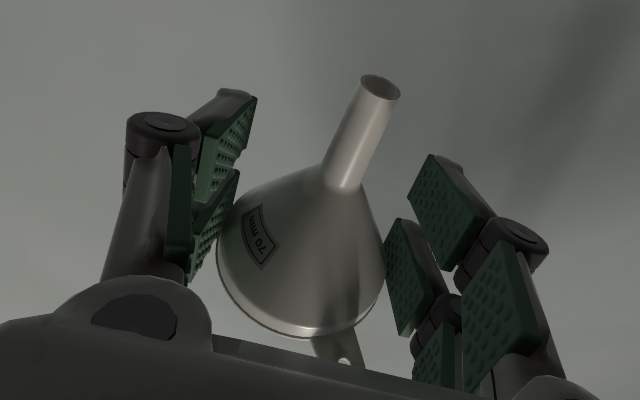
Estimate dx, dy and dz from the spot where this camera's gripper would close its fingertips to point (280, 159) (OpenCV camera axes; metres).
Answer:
(-0.038, -0.038, 0.198)

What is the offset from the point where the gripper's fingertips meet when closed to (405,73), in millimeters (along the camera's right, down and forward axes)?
(62, -95, 134)

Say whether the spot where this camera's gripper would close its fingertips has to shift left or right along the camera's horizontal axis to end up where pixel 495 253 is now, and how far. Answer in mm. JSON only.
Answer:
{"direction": "right", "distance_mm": 41}

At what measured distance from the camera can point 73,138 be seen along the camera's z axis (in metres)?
0.33

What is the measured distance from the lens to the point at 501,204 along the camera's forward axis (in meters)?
0.34

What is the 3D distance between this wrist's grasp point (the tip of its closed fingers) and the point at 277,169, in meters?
0.21

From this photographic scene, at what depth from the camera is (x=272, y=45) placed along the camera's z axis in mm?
257

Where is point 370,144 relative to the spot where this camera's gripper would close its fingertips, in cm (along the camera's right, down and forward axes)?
(1.2, -1.6, -3.2)

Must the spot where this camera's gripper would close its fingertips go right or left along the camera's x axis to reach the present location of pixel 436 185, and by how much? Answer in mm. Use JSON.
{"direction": "right", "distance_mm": 38}

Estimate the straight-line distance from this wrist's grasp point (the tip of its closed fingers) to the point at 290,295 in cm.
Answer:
3.6

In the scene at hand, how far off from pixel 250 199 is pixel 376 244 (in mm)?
50

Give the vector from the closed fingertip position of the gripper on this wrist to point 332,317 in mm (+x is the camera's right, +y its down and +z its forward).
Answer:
(3, 39, -11)

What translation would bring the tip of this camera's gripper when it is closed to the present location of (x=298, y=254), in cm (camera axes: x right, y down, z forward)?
(-0.8, 1.7, -1.7)

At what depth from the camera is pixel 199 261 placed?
0.370 feet

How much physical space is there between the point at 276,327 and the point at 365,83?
0.269 ft

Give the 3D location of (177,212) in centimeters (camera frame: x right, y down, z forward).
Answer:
(-2.3, 0.2, 5.7)

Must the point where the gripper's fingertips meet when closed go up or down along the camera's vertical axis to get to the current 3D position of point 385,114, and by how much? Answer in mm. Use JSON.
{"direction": "up", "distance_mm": 23}

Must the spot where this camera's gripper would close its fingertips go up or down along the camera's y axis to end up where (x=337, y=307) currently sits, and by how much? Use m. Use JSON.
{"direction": "down", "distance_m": 0.035}

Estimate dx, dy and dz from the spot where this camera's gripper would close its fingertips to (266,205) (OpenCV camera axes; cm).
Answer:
(-2.0, 0.1, -0.8)

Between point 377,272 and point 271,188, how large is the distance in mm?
50
